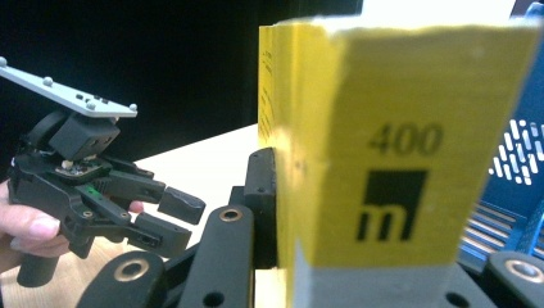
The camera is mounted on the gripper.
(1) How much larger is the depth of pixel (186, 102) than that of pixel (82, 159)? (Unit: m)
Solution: about 1.15 metres
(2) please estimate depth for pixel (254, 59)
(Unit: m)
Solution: about 1.60 metres
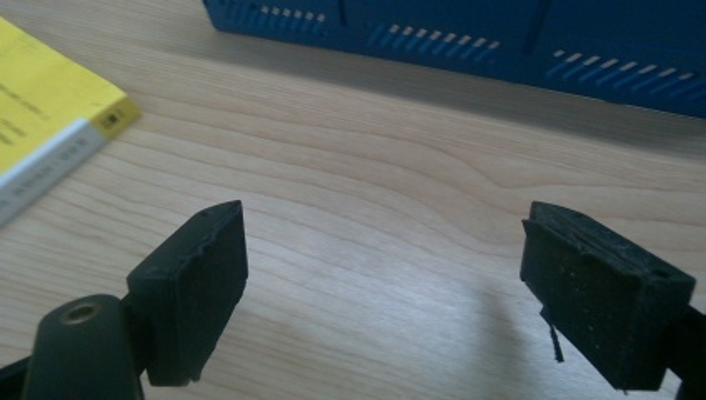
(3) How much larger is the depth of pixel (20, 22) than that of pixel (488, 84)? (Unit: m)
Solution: about 0.07 metres
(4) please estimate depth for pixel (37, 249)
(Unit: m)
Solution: about 0.14 metres
